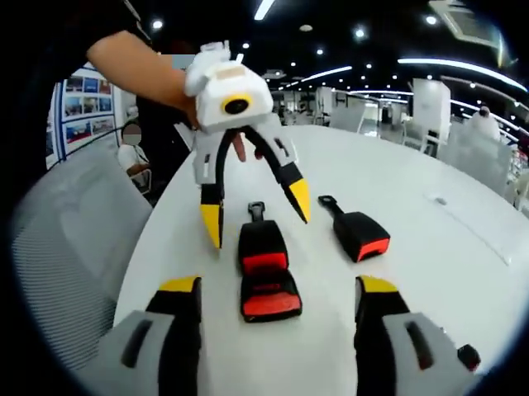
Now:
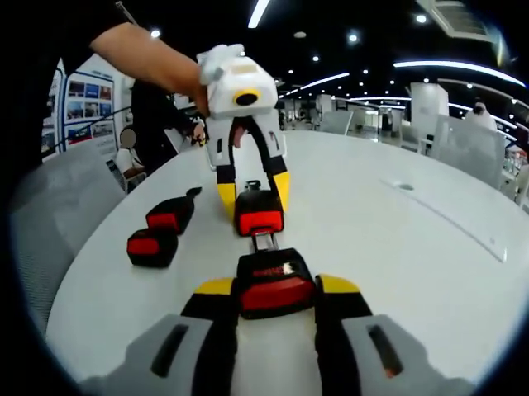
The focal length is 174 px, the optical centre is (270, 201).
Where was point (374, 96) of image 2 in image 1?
[375, 89]
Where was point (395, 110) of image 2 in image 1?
[395, 104]
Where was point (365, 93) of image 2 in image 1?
[366, 87]
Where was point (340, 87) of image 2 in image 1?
[341, 80]
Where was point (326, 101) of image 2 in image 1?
[327, 94]
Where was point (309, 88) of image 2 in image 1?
[310, 81]
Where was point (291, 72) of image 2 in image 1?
[293, 64]
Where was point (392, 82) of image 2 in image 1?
[394, 77]
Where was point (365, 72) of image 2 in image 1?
[369, 66]
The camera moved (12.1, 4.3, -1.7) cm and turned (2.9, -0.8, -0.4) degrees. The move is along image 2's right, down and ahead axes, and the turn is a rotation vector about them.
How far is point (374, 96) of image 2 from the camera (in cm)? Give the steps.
In image 1: (375, 89)
Lens distortion: too large to triangulate
Depth by eye ≈ 439.7 cm
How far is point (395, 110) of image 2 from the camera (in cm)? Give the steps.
In image 1: (395, 104)
Lens distortion: too large to triangulate
Depth by eye ≈ 391.3 cm
